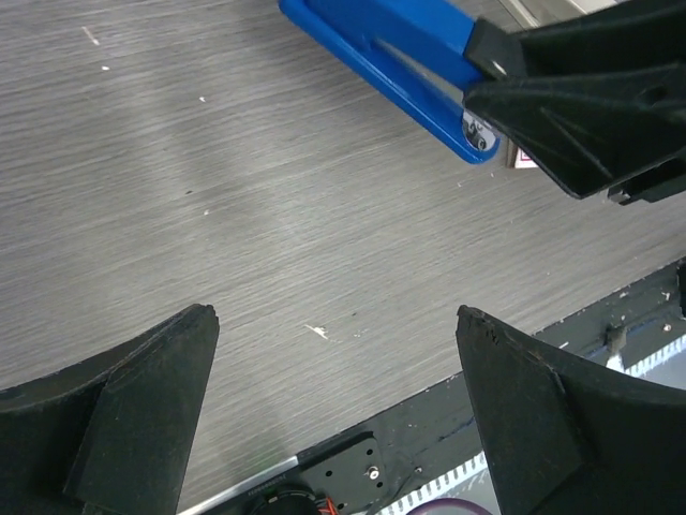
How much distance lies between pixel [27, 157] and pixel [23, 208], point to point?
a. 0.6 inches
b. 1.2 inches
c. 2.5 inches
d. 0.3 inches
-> b.
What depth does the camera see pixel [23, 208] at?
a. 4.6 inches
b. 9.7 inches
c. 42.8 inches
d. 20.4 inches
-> b.
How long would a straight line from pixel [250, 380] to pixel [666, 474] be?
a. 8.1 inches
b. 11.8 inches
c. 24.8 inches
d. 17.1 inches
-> b.
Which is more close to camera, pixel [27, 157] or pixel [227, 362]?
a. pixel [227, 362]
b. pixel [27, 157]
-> b.
